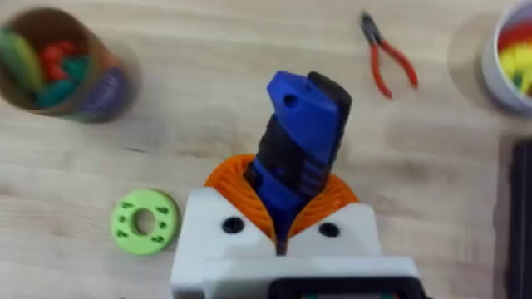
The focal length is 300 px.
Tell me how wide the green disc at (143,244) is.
about 9.2 centimeters
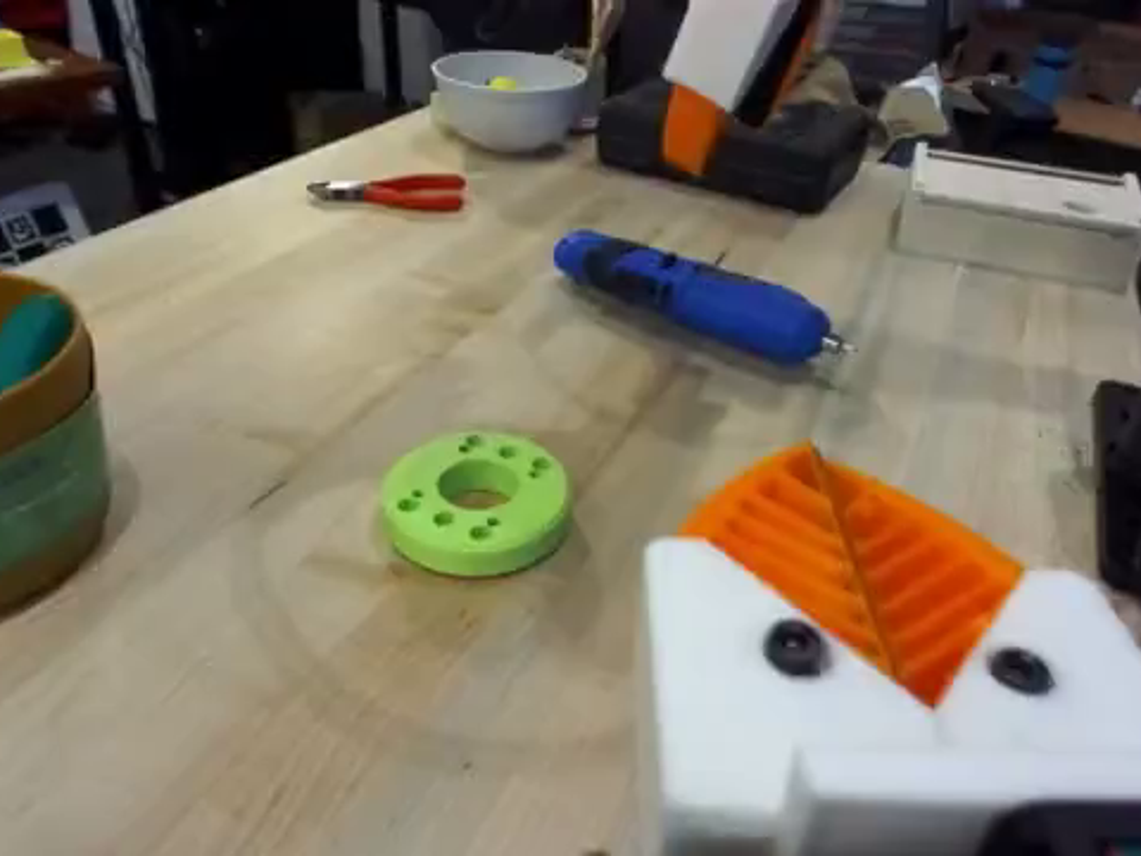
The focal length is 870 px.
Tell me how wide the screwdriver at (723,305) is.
about 4.2 centimeters
